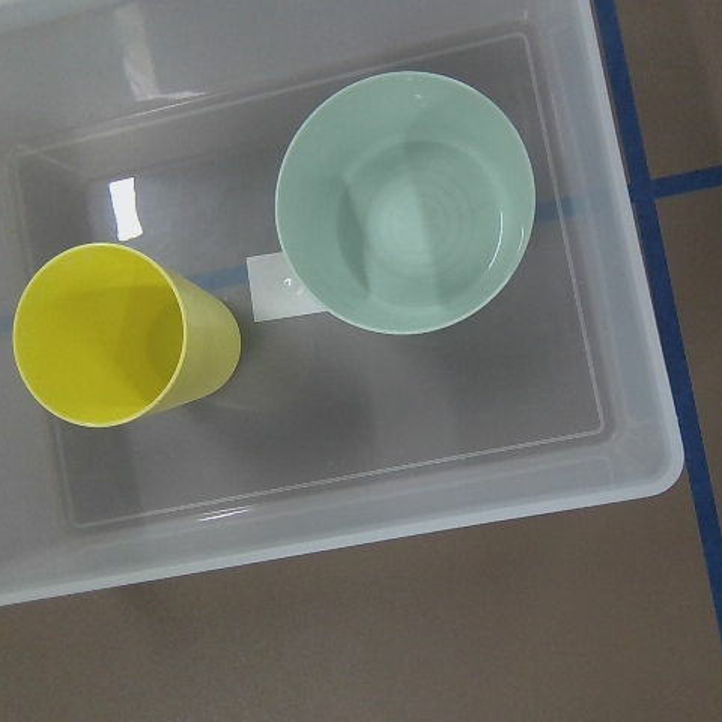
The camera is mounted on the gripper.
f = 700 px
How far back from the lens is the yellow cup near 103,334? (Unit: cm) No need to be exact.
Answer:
That's 34 centimetres.
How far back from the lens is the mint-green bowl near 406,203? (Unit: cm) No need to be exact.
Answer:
That's 36 centimetres.
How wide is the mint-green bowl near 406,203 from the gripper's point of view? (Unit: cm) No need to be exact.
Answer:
Around 12 centimetres, I'd say.
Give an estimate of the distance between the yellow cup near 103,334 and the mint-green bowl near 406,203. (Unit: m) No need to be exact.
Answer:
About 0.16 metres apart.
